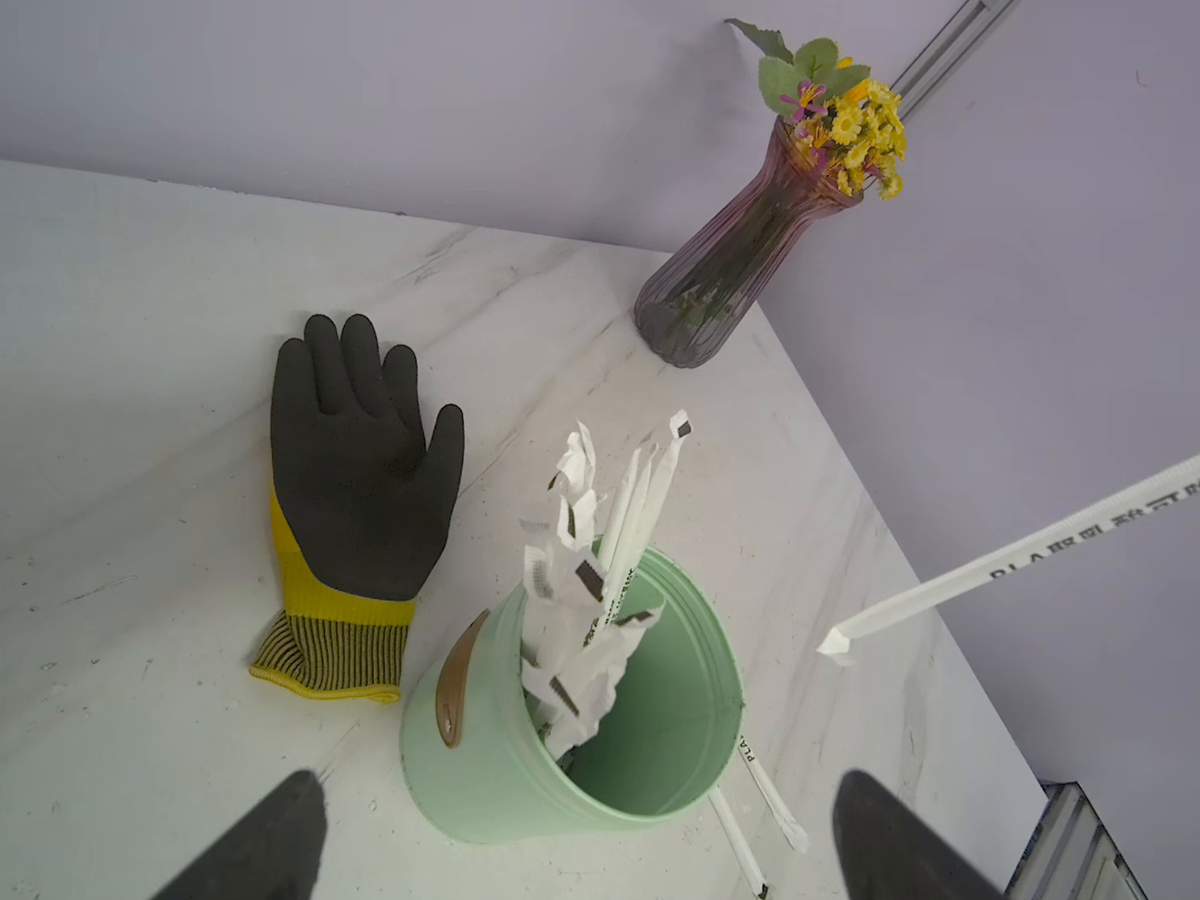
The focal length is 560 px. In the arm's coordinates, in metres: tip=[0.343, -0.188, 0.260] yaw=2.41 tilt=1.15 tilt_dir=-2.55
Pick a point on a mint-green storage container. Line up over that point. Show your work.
Mint-green storage container: pixel (492, 789)
Going straight down, the gripper lands at: (341, 872)
Offset right in the image ≈ 0.035 m
Offset up in the image ≈ 0.023 m
Image right, in the arm's axes = (cos(yaw), sin(yaw)) = (cos(2.41), sin(2.41)) = (-0.744, 0.668)
Image up, in the arm's axes = (-sin(yaw), cos(yaw)) = (-0.668, -0.744)
Move = offset right × image right + offset up × image up = 0.035 × (-0.744, 0.668) + 0.023 × (-0.668, -0.744) = (-0.041, 0.006) m
Target = tip + move = (0.343, -0.188) + (-0.041, 0.006) = (0.302, -0.182) m
Length of the move = √((-0.041)² + 0.006²) = 0.041 m
Lined up already (within 0.02 m)? 0.041 ≥ 0.02, so no
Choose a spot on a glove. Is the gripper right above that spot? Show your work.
Glove: pixel (365, 489)
Going straight down, the gripper lands at: (341, 872)
Offset right in the image ≈ -0.033 m, after correcting for the viewing angle (in raw pixels, the point is right of the landing spot)
Offset up in the image ≈ 0.184 m
Image right, in the arm's axes = (cos(yaw), sin(yaw)) = (cos(2.41), sin(2.41)) = (-0.744, 0.668)
Image up, in the arm's axes = (-sin(yaw), cos(yaw)) = (-0.668, -0.744)
Move = offset right × image right + offset up × image up = -0.033 × (-0.744, 0.668) + 0.184 × (-0.668, -0.744) = (-0.098, -0.159) m
Target = tip + move = (0.343, -0.188) + (-0.098, -0.159) = (0.245, -0.347) m
Length of the move = √((-0.098)² + (-0.159)²) = 0.187 m
Lined up (within 0.02 m)? 0.187 ≥ 0.02, so no
